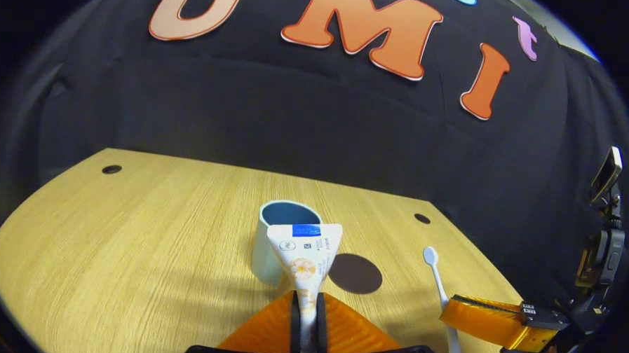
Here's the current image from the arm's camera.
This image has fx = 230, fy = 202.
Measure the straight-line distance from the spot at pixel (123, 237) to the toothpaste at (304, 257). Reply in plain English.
About 31.3 centimetres apart.

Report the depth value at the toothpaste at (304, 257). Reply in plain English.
Roughly 12.1 centimetres.

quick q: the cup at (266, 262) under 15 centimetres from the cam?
Nope

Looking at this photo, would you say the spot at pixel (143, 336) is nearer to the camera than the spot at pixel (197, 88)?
Yep

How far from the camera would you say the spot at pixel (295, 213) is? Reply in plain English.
Roughly 27.4 centimetres from the viewpoint.

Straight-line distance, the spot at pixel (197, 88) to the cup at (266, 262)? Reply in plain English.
About 50.4 centimetres.

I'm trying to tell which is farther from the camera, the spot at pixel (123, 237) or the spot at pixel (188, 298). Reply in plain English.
It's the spot at pixel (123, 237).

